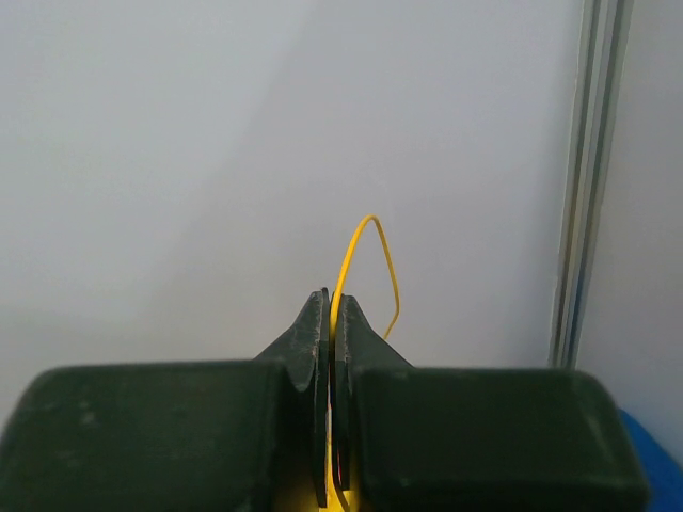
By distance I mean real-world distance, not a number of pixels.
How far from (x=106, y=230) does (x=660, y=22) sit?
0.560 meters

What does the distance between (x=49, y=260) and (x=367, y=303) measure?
34.4 cm

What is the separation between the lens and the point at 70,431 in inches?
1.23

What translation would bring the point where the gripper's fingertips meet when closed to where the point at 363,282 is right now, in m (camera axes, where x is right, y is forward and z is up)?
(0.028, 0.363, -0.015)

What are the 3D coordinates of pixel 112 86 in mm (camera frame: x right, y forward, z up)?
(-193, 346, 141)

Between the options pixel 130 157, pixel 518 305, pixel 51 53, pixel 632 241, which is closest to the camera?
pixel 51 53

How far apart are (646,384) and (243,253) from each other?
1.763ft

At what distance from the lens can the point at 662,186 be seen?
427 mm

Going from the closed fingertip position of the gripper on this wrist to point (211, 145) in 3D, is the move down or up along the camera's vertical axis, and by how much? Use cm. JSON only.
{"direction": "up", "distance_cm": 12.0}

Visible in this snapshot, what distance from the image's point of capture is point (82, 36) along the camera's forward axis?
12.84 inches

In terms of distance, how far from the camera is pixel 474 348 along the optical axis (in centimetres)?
63.5

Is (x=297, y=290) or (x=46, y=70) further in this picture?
(x=297, y=290)

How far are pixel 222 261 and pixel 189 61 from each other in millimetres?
197

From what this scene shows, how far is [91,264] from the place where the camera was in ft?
1.340

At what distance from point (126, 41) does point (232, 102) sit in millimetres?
93

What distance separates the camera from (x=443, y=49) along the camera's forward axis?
0.406 metres

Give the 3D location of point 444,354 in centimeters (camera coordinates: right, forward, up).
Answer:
(15.1, 62.2, -14.8)

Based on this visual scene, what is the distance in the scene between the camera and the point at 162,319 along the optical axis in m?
0.459

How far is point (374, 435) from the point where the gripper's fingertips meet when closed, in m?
0.117

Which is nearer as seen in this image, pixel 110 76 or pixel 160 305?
pixel 110 76

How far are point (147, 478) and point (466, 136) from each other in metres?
0.476

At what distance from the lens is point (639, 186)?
0.451 m

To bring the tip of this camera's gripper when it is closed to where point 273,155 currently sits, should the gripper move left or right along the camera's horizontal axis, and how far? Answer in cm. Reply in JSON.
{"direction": "left", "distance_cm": 6.5}

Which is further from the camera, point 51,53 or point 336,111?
point 336,111

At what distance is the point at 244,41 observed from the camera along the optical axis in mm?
357

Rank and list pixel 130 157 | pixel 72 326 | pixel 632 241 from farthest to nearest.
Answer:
pixel 632 241 > pixel 72 326 > pixel 130 157

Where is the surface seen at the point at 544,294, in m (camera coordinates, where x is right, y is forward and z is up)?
(0.301, 0.620, -0.059)
